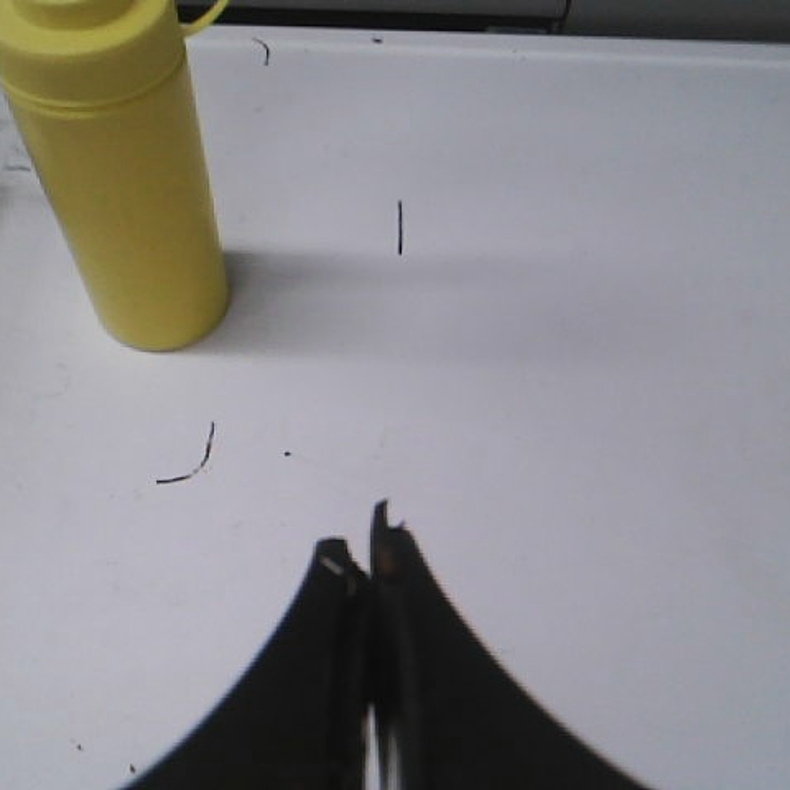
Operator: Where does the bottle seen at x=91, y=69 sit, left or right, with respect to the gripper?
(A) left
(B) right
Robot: (A)
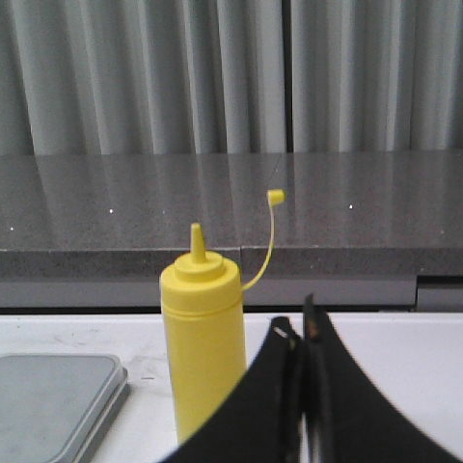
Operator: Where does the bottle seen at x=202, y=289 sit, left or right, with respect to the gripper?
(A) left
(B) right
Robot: (A)
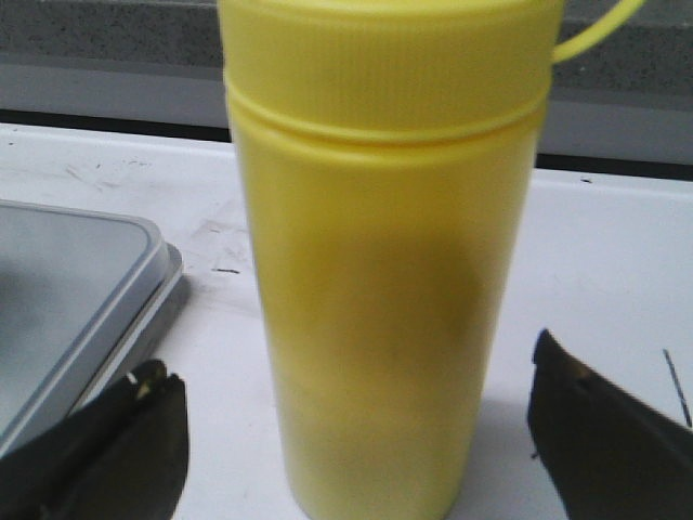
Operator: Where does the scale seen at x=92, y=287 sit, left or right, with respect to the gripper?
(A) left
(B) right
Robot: (A)
